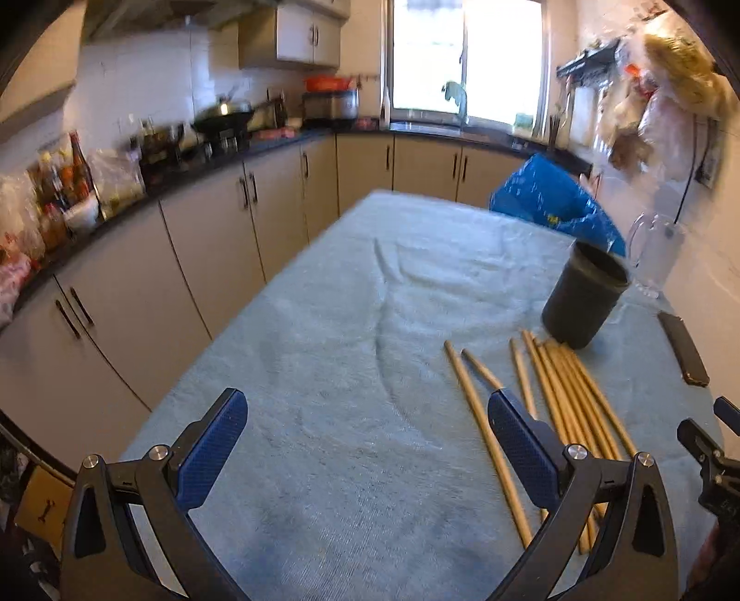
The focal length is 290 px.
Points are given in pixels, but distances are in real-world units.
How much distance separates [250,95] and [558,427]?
6.541 ft

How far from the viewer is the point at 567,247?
0.452 m

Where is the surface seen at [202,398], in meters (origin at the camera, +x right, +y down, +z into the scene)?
(-0.144, 0.078, 0.209)

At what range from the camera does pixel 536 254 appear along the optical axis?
41.4cm

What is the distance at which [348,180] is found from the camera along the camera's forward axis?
1.574 meters

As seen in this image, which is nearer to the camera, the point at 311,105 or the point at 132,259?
the point at 132,259

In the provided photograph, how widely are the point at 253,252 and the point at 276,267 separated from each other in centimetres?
19.4

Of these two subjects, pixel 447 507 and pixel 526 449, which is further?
pixel 447 507

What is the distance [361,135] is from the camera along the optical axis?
1367 mm

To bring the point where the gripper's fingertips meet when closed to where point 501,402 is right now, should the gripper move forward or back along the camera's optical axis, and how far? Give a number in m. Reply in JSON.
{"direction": "back", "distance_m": 0.033}

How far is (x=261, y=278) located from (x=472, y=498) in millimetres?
1217

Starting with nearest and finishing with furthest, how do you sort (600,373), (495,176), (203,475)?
1. (203,475)
2. (600,373)
3. (495,176)

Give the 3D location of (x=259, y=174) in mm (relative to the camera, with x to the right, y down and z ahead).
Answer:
(-440, -542, 1005)

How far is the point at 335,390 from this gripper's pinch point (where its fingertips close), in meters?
0.104

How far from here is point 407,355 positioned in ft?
0.841

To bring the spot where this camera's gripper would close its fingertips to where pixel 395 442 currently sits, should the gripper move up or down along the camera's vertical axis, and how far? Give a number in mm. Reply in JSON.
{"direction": "down", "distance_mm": 63}

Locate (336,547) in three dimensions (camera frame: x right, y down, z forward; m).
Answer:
(-0.020, 0.150, 0.131)

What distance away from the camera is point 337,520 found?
0.146m

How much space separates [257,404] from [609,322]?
1.441ft

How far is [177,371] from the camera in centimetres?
84.9

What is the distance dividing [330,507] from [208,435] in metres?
0.122

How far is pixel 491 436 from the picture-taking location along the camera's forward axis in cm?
18.8

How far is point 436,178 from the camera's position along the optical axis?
1377 mm

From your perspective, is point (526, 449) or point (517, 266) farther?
point (517, 266)

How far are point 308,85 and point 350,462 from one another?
209.0 cm

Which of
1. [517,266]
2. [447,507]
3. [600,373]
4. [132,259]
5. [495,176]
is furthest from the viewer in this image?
[495,176]

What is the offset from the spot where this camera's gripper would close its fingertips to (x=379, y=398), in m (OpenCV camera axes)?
(0.009, 0.038, 0.091)
